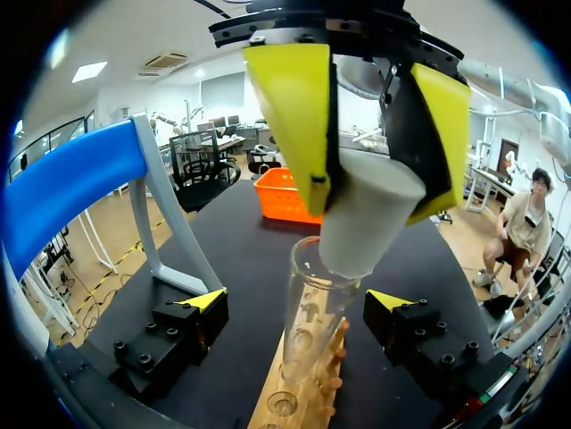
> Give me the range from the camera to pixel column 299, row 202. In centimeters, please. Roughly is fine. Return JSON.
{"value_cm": 42}
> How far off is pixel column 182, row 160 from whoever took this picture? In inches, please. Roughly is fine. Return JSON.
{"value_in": 53}
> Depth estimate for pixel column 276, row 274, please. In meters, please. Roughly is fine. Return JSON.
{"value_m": 0.31}
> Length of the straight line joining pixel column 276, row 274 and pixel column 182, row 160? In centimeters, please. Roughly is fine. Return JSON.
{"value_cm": 152}
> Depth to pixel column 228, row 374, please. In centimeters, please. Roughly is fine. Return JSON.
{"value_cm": 16}
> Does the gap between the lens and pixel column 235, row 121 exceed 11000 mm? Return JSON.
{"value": false}
